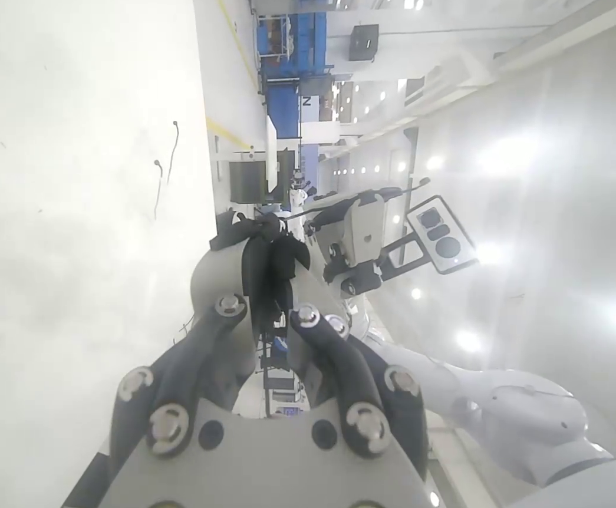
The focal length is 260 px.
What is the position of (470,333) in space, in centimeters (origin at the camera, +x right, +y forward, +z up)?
(255.6, 466.8, -127.3)

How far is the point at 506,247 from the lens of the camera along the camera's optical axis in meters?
4.25

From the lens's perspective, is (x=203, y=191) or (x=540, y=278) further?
(x=540, y=278)

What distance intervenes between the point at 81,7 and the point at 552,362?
16.132 ft

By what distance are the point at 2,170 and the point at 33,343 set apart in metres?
0.13

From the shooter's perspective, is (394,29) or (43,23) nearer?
(43,23)

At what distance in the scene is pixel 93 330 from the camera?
0.761 ft

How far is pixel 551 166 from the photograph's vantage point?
3.86m

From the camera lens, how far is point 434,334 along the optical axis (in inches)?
208.02

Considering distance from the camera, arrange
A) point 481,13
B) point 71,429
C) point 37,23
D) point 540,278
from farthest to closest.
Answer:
point 481,13 → point 540,278 → point 71,429 → point 37,23

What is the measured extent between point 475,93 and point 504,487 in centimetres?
594.8

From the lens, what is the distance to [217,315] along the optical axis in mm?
88

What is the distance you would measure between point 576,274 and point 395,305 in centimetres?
292.6

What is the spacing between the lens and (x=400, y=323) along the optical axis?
5915 mm

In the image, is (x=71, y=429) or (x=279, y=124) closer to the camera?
(x=71, y=429)

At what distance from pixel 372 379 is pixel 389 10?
6893 millimetres

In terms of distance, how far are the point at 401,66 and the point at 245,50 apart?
3190mm

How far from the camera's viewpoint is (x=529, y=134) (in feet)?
13.54

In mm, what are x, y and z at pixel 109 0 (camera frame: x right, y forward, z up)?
(-213, 248, 271)

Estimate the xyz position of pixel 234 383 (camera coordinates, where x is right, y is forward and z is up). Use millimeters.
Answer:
(-26, 89, -44)

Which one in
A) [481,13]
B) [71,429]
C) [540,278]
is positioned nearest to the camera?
[71,429]

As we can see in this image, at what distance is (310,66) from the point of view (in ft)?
17.98

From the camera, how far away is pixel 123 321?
278 mm
